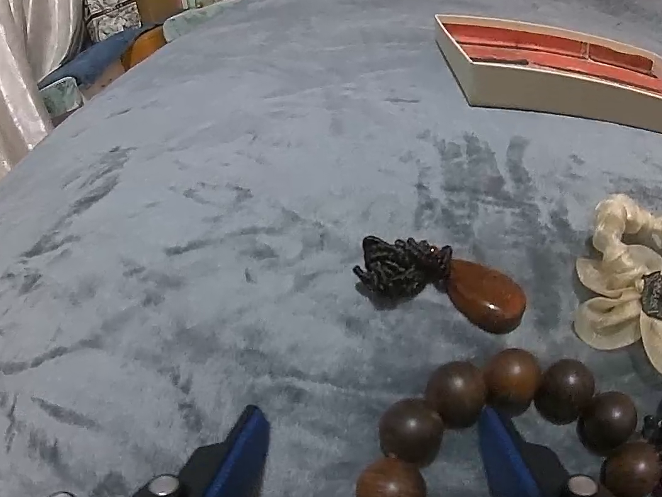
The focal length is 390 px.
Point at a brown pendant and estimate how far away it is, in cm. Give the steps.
Position in the image: (490, 300)
Opposite edges: (446, 283), (523, 313)
Size in the image = sqrt((523 - 446)^2 + (313 - 283)^2) = 83 px
Physical size ≈ 3.1 cm
Depth = focal length * physical size / size in the image = 390 * 3.1 / 83 = 14.6 cm
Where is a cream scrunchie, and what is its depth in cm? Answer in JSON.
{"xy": [613, 320], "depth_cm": 12.6}
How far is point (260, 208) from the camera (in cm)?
18.8
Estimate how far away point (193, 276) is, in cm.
16.1
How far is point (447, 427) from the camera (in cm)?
11.9
